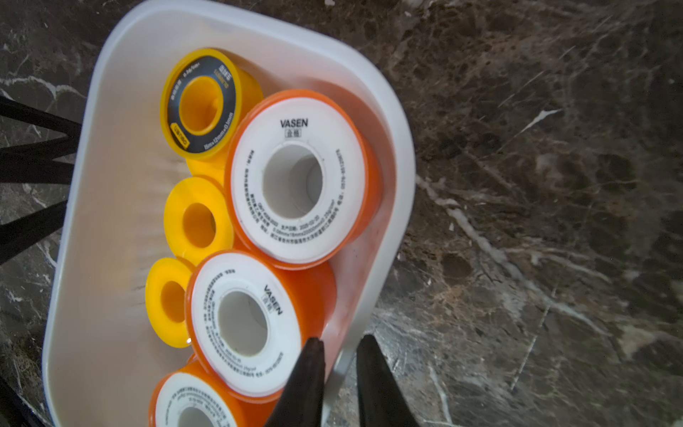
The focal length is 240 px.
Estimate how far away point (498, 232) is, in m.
0.13
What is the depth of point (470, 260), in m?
0.14
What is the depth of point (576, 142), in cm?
11.9
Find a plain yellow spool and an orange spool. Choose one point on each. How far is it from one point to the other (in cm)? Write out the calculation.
Plain yellow spool: at (169, 274), depth: about 16.1 cm
Orange spool: at (193, 401), depth: about 13.1 cm
Difference across the image: about 6.7 cm
Depth difference = 16.1 - 13.1 = 3.0 cm
Straight-line distance = sqrt(difference across the image^2 + depth difference^2) = sqrt(6.7^2 + 3.0^2) = 7.3 cm
